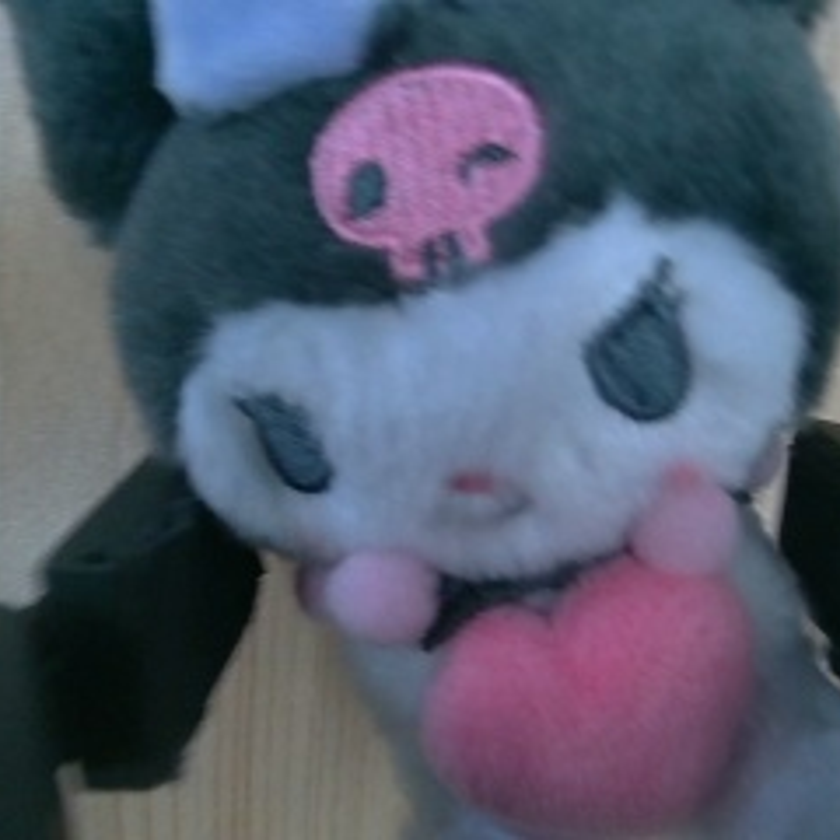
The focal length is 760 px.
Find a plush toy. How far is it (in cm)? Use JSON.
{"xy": [470, 215], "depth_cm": 5.5}
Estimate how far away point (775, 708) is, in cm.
6.4
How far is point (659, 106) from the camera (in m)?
0.054
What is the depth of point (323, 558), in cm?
6.7
